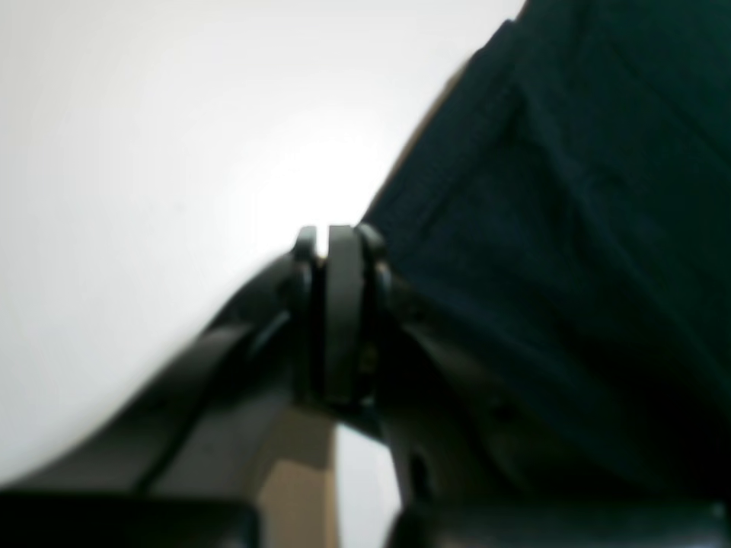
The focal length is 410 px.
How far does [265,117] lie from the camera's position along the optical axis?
143mm

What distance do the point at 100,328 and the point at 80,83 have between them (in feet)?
0.256

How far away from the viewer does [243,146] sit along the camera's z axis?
137mm

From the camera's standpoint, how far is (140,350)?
11.0 cm

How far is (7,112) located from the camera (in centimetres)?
11.1

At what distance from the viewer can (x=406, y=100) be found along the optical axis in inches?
6.66

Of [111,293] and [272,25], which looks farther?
[272,25]

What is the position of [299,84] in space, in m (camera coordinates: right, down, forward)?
(-0.025, -0.070, 0.152)

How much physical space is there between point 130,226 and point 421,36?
5.65 inches

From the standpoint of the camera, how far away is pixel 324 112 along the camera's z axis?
15.3cm

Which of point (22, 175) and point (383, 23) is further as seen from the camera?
point (383, 23)

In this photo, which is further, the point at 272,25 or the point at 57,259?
the point at 272,25

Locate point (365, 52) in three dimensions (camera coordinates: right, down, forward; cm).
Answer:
(0.0, -8.9, 16.7)

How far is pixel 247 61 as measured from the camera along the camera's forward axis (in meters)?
0.146

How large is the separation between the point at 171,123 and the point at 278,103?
38mm

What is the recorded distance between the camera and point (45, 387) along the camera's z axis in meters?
0.100

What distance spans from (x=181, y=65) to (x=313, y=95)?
47mm

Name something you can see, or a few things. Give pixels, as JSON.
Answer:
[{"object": "cloth", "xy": [594, 228]}]
